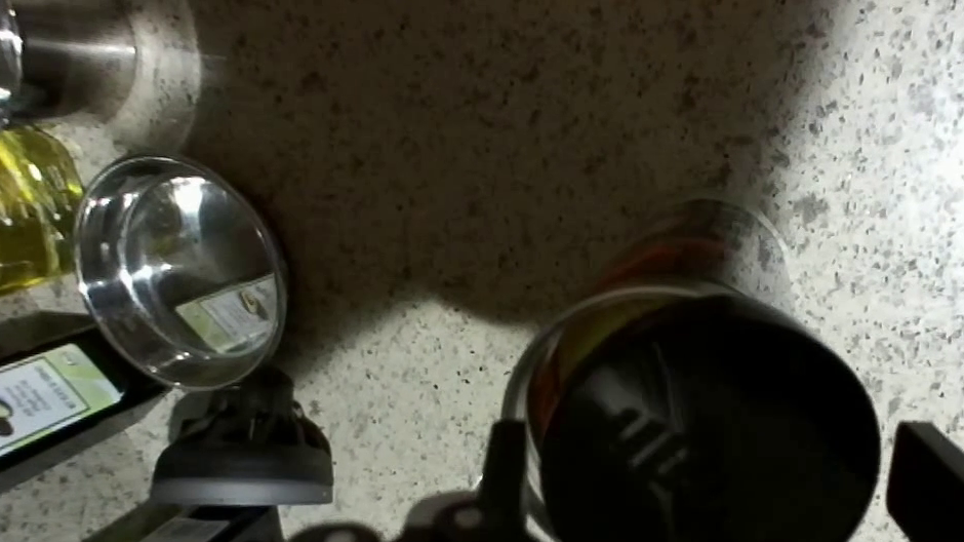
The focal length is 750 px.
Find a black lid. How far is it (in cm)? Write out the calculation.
Position in the image: (712, 439)
Opposite edges: (571, 377), (851, 532)
Size in the image = sqrt((851 - 571)^2 + (532 - 377)^2) = 320 px
Actual size: about 6.8 cm
Distance = focal length * actual size / size in the image = 750 * 6.8 / 320 = 15.9 cm
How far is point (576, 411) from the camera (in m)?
0.159
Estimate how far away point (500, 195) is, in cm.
38.7
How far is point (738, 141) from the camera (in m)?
0.352
